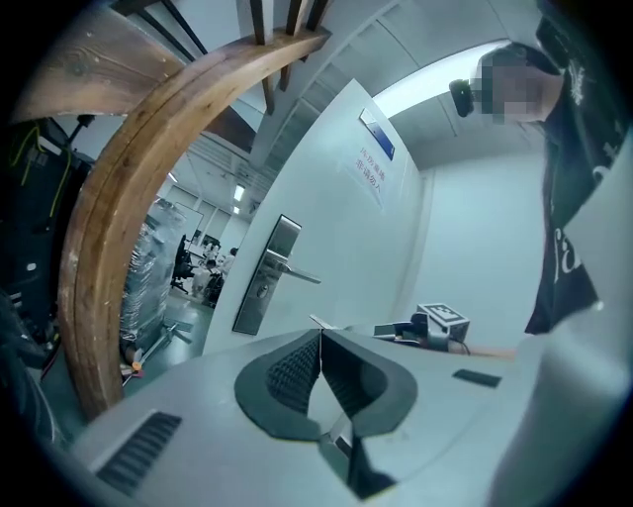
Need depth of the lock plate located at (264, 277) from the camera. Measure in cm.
39.1
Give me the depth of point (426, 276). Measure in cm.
78.3
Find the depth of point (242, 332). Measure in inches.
14.5
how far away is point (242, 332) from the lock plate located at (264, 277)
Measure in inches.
6.7
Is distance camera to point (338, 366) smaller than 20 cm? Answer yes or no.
Yes
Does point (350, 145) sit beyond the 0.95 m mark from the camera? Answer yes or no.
No
